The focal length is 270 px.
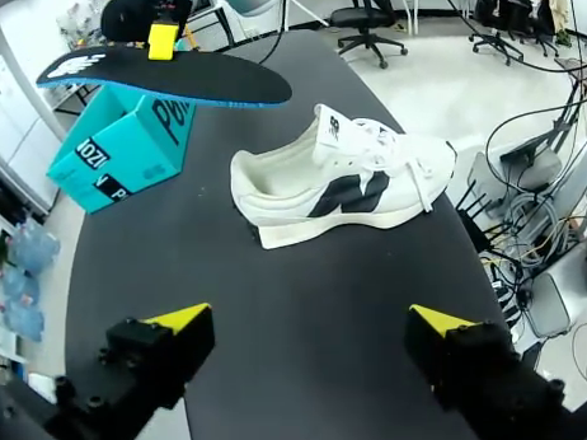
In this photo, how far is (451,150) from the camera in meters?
0.30

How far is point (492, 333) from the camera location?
62 millimetres

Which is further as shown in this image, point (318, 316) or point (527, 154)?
point (527, 154)

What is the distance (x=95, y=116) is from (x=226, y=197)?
1.743ft

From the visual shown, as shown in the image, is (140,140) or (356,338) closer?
(356,338)

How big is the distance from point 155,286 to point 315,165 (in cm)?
28.9

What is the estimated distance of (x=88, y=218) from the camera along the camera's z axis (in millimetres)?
493

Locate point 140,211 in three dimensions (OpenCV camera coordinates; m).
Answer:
(-0.291, -0.015, 0.450)

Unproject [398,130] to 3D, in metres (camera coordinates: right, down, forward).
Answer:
(0.176, -0.152, 0.411)

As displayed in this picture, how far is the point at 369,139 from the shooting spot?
0.27 meters

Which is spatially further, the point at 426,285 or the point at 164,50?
the point at 426,285

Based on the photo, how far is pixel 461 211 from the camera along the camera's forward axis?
3.140ft

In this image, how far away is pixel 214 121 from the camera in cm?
54.7

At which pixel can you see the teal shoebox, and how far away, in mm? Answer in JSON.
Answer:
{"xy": [123, 146], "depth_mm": 386}

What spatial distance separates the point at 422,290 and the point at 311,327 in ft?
0.43

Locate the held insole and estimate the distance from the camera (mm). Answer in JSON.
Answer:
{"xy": [167, 75], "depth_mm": 171}

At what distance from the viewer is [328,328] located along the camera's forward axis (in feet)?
0.90

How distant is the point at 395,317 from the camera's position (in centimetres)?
26.4

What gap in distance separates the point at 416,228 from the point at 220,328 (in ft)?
0.90
